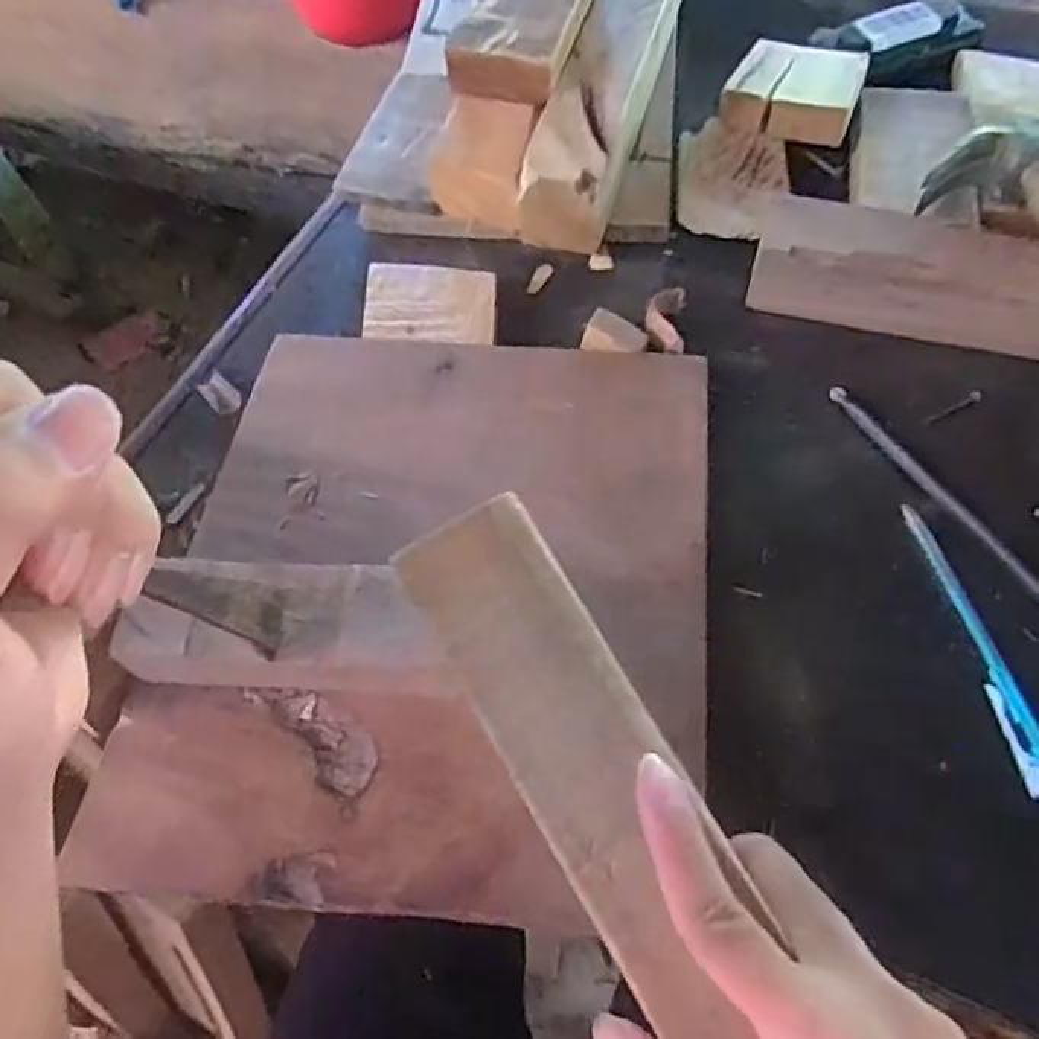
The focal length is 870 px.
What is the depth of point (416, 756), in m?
0.355
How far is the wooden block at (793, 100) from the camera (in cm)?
50.2
